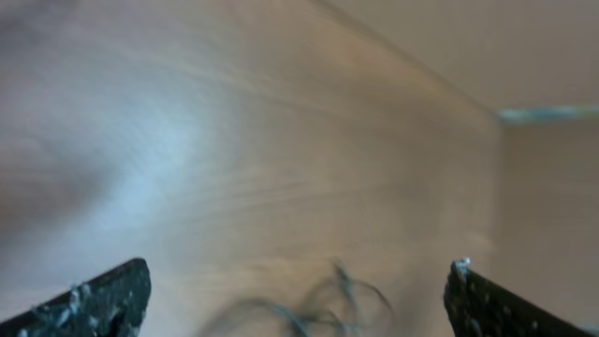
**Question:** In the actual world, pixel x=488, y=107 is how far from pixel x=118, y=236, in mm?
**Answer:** Straight line: 1000 millimetres.

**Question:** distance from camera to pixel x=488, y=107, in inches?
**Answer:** About 35.8 inches from the camera.

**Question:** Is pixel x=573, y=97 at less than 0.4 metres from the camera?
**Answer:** no

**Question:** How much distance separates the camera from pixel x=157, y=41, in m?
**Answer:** Looks like 0.301 metres.

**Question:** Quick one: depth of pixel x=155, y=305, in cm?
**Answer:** Estimated at 30.7 centimetres.

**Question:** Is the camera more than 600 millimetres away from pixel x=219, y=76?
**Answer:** no

